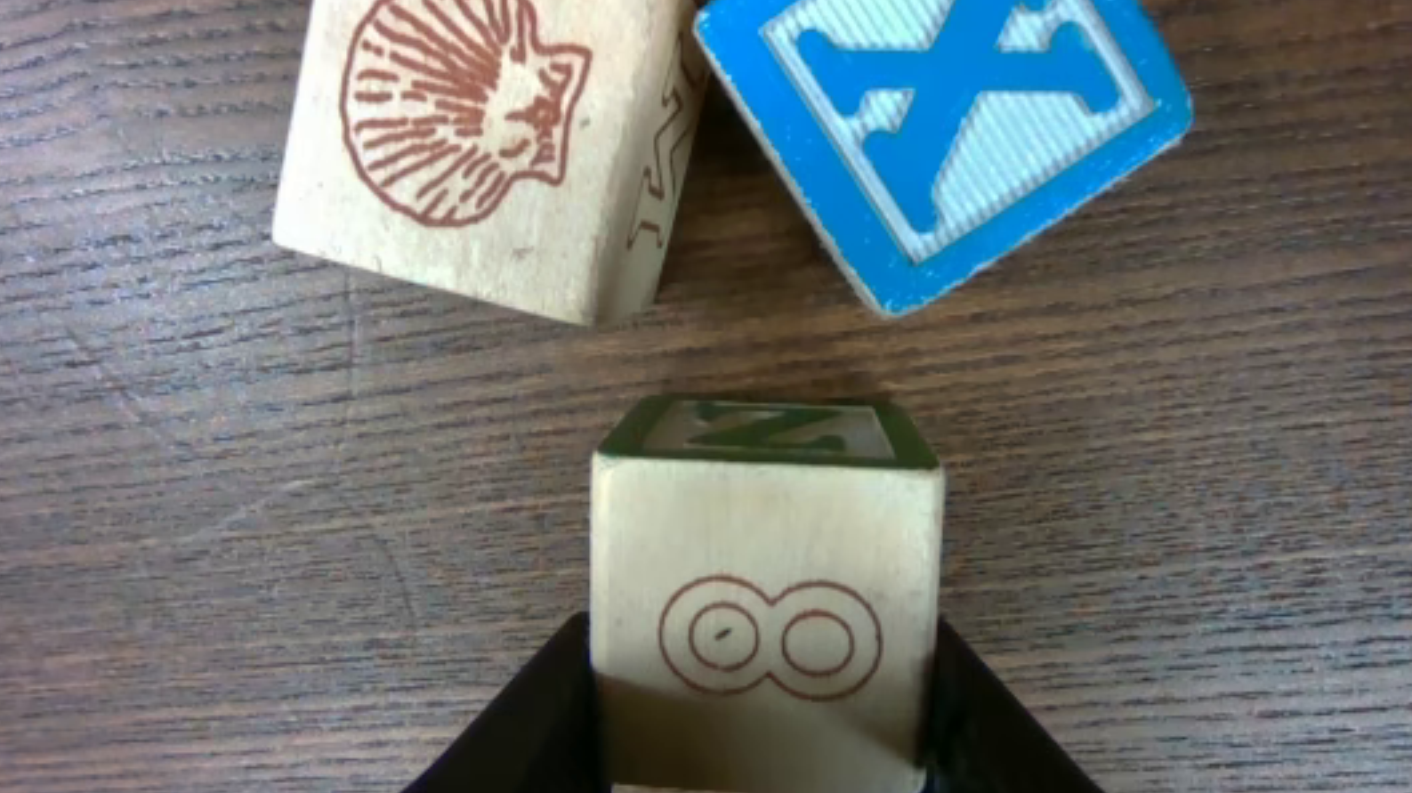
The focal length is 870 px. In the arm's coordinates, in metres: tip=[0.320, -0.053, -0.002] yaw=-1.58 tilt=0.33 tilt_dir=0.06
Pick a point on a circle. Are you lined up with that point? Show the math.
Circle: at (812, 636)
Spot straight below the gripper: (758, 657)
Gap right in the image ≈ 0.005 m
Gap up in the image ≈ 0.010 m
Image right, in the arm's axes = (cos(yaw), sin(yaw)) = (cos(-1.58), sin(-1.58)) = (-0.009, -1.000)
Image up, in the arm's axes = (-sin(yaw), cos(yaw)) = (1.000, -0.009)
Move = gap right × image right + gap up × image up = 0.005 × (-0.009, -1.000) + 0.010 × (1.000, -0.009) = (0.010, -0.005) m
New position = tip + move = (0.320, -0.053) + (0.010, -0.005) = (0.330, -0.058) m
Length of the move = √(0.010² + (-0.005)²) = 0.011 m
Lined up (within 0.02 m)? 0.011 < 0.02, so yes
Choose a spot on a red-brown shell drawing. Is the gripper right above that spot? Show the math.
Red-brown shell drawing: at (463, 92)
Spot straight below the gripper: (758, 657)
Gap right in the image ≈ -0.025 m
Gap up in the image ≈ 0.057 m
Image right, in the arm's axes = (cos(yaw), sin(yaw)) = (cos(-1.58), sin(-1.58)) = (-0.009, -1.000)
Image up, in the arm's axes = (-sin(yaw), cos(yaw)) = (1.000, -0.009)
Move = gap right × image right + gap up × image up = -0.025 × (-0.009, -1.000) + 0.057 × (1.000, -0.009) = (0.057, 0.024) m
New position = tip + move = (0.320, -0.053) + (0.057, 0.024) = (0.377, -0.029) m
Length of the move = √(0.057² + 0.024²) = 0.062 m
Lined up (within 0.02 m)? 0.062 ≥ 0.02, so no
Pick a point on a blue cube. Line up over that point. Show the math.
Blue cube: at (943, 62)
Spot straight below the gripper: (758, 657)
Gap right in the image ≈ 0.014 m
Gap up in the image ≈ 0.059 m
Image right, in the arm's axes = (cos(yaw), sin(yaw)) = (cos(-1.58), sin(-1.58)) = (-0.009, -1.000)
Image up, in the arm's axes = (-sin(yaw), cos(yaw)) = (1.000, -0.009)
Move = gap right × image right + gap up × image up = 0.014 × (-0.009, -1.000) + 0.059 × (1.000, -0.009) = (0.059, -0.015) m
New position = tip + move = (0.320, -0.053) + (0.059, -0.015) = (0.379, -0.068) m
Length of the move = √(0.059² + (-0.015)²) = 0.061 m
Lined up before the move (within 0.02 m)? 0.061 ≥ 0.02, so no
